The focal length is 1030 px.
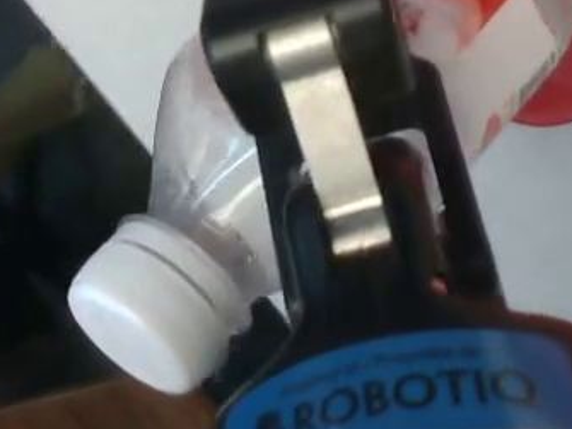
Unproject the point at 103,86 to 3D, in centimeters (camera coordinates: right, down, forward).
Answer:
(-10.3, -7.2, 57.8)

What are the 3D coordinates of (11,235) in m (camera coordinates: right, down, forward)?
(-0.427, 0.032, 1.597)

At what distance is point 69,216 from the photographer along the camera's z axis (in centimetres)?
169.4

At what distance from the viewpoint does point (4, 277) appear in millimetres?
1564

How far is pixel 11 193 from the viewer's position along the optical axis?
5.289 feet

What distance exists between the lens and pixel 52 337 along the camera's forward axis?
1.553 m

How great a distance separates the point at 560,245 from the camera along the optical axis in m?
0.486

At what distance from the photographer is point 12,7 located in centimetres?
175.6

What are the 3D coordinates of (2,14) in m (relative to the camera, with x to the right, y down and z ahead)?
(-0.496, -0.350, 1.789)

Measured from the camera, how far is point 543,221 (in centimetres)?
48.2

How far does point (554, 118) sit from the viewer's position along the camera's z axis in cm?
42.3

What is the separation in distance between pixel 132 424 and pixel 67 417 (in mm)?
92

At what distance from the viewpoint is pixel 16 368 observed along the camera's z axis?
1.304 metres

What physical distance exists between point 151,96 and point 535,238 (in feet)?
0.709

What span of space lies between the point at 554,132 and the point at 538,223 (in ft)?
0.173
